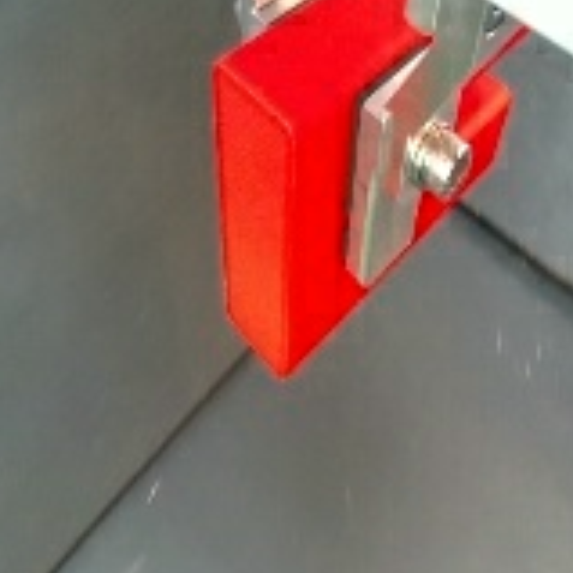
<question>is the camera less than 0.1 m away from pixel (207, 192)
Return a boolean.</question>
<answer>false</answer>
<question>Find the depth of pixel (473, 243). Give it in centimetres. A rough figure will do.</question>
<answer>about 38 cm</answer>
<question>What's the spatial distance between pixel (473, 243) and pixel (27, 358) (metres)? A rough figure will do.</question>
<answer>about 0.28 m</answer>
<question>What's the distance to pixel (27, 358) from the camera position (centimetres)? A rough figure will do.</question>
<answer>about 28 cm</answer>
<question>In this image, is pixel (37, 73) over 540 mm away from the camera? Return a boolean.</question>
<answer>false</answer>
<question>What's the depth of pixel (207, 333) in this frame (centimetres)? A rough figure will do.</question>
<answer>about 33 cm</answer>
